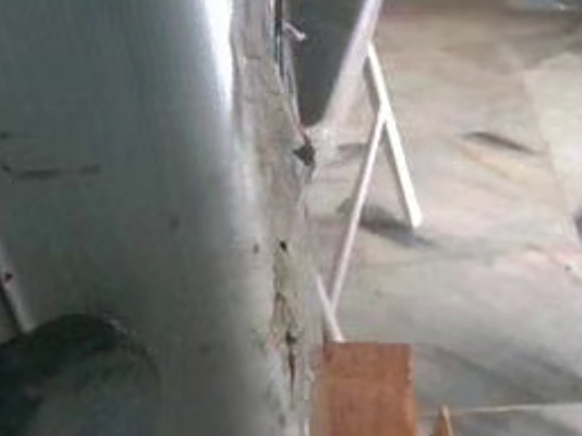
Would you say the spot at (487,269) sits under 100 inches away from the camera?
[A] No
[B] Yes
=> B
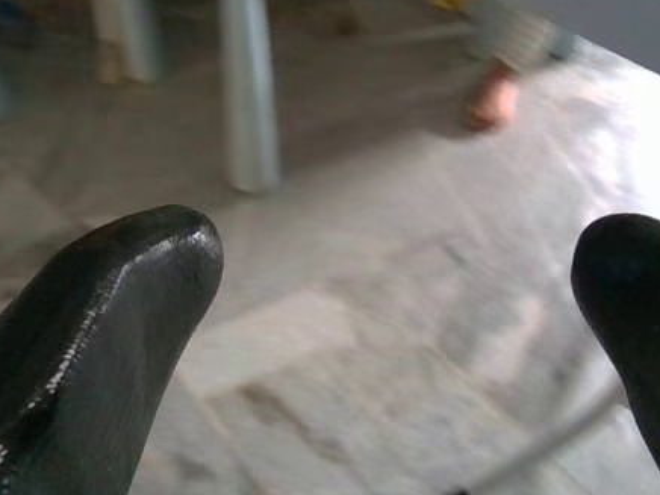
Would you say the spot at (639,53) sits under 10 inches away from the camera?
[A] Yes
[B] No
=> A
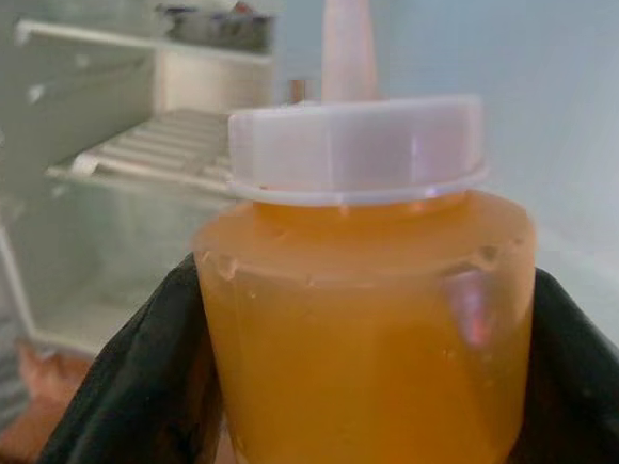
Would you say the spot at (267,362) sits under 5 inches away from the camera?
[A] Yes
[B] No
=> A
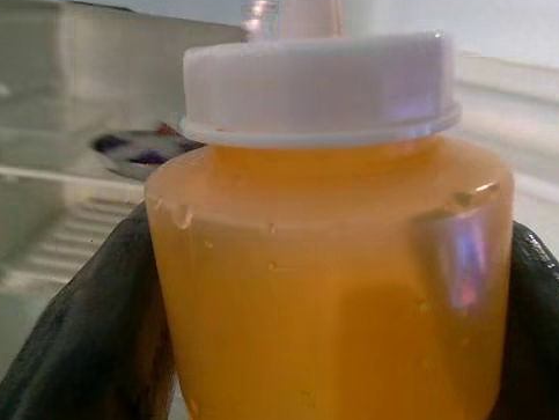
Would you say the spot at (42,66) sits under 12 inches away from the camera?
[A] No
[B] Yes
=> A
